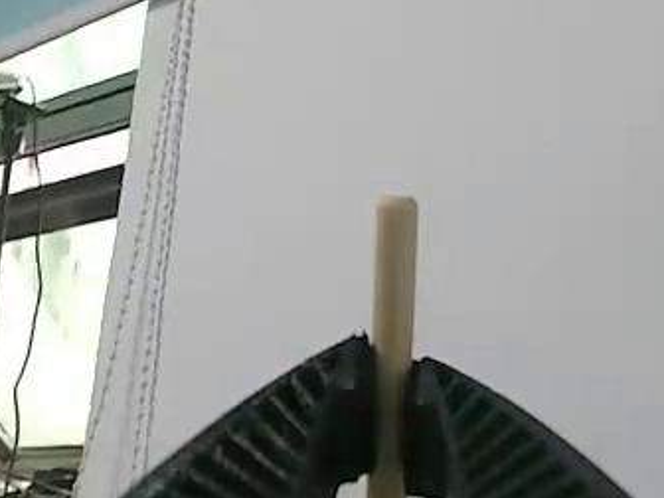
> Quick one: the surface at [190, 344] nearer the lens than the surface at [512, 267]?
No
